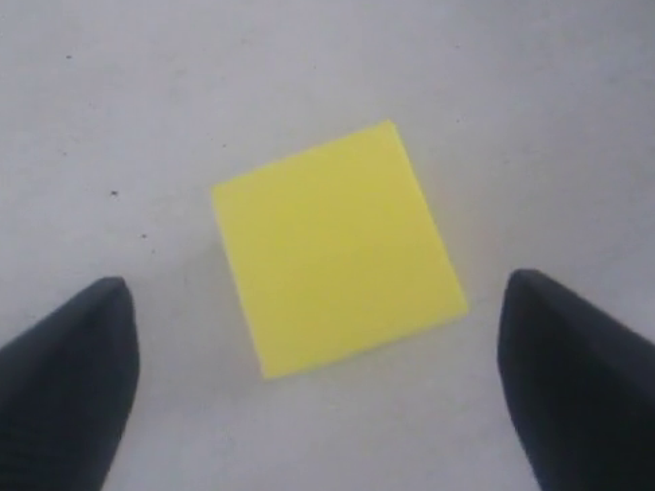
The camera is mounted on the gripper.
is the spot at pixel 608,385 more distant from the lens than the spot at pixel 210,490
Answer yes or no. No
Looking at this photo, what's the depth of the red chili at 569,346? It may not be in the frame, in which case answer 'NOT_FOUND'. NOT_FOUND
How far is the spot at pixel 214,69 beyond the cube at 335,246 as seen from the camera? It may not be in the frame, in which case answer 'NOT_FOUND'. 9.0 centimetres
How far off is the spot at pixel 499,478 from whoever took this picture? 22.9 centimetres
